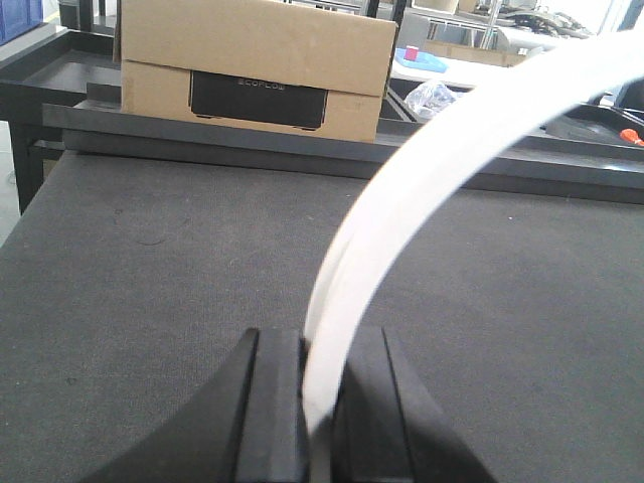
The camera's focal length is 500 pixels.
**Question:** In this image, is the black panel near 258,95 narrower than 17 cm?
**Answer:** Yes.

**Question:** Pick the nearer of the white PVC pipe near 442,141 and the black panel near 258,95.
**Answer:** white PVC pipe

